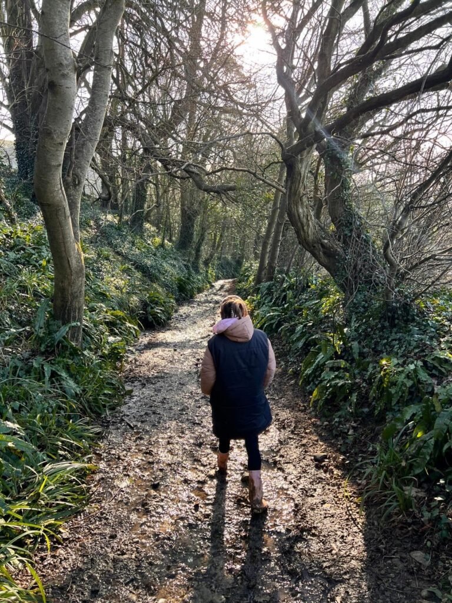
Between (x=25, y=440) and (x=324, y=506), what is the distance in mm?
2977

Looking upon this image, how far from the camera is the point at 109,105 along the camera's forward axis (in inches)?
305

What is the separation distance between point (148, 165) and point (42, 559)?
938cm

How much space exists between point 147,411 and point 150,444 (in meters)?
0.90

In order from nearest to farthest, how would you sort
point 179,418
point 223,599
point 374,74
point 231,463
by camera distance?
point 223,599, point 231,463, point 179,418, point 374,74

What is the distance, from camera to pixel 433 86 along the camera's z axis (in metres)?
5.18

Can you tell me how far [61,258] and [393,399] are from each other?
4.59 metres

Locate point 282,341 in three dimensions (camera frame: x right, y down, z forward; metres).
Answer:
(1.29, 0.90, 7.98)

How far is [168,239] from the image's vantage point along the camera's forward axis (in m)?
22.7

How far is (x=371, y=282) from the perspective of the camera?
6.52 metres

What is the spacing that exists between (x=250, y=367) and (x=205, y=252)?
98.8ft

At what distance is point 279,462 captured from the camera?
159 inches

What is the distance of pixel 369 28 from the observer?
7.51 meters

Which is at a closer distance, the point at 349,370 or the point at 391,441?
the point at 391,441

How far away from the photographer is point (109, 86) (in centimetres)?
516

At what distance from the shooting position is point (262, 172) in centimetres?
888

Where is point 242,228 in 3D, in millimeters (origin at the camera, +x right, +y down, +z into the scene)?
(706, -3195, 15336)

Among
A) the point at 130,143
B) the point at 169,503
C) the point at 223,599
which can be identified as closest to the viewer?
the point at 223,599

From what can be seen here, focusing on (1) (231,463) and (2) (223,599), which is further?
(1) (231,463)

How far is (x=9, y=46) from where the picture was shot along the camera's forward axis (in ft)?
26.2

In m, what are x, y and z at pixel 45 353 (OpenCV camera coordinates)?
(-2.54, 0.73, 4.96)

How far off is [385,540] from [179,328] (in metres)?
7.88

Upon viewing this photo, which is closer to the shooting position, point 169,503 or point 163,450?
point 169,503
